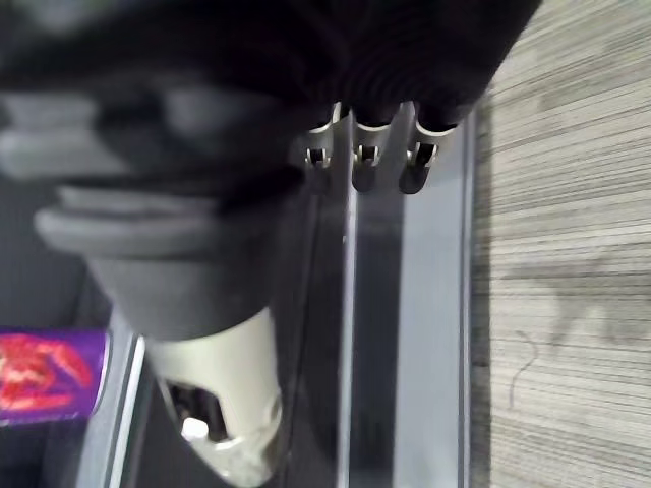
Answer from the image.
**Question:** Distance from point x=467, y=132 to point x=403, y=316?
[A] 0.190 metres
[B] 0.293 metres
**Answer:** B

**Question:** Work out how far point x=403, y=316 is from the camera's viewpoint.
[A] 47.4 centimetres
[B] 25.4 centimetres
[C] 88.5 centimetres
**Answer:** A

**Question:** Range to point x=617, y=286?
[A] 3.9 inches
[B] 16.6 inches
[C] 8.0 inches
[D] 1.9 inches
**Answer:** B

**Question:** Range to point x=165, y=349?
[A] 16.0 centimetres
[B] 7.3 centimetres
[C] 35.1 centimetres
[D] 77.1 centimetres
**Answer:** B

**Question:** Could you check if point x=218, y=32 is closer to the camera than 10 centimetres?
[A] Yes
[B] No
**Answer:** A

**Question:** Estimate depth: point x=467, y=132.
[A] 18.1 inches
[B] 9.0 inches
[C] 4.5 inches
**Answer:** A

